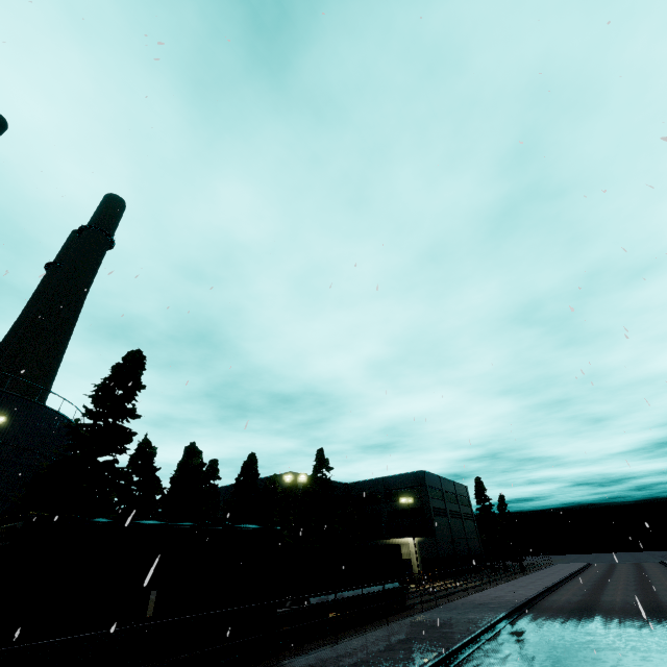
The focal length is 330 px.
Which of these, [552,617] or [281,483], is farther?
[281,483]

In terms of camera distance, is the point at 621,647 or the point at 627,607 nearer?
the point at 621,647

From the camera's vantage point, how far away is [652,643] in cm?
1465

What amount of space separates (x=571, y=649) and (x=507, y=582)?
33.3m

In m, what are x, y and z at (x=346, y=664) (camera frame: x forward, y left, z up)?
(13.11, -0.51, -13.01)

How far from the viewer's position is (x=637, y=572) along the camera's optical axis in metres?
45.7

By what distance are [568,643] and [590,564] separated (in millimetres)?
72005

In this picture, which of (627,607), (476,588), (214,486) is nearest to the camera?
(627,607)

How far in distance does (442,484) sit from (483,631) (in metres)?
48.5

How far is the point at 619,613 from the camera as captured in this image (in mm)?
21047

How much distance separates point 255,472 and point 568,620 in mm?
34046

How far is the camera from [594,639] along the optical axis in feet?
51.7

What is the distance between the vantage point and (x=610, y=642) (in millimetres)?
15141

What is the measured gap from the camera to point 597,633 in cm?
1680

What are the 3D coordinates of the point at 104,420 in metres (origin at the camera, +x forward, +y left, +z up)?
(22.42, 15.38, -5.85)

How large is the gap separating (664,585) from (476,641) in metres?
31.3

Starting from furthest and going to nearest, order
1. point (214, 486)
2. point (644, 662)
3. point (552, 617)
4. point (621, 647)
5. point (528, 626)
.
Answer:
1. point (214, 486)
2. point (552, 617)
3. point (528, 626)
4. point (621, 647)
5. point (644, 662)

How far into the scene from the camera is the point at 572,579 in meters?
41.2

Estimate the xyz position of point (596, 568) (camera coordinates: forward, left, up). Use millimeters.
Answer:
(56344, -44459, -39705)

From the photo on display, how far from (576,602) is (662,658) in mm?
16186

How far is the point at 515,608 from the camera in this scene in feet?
75.4

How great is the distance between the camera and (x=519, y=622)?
787 inches
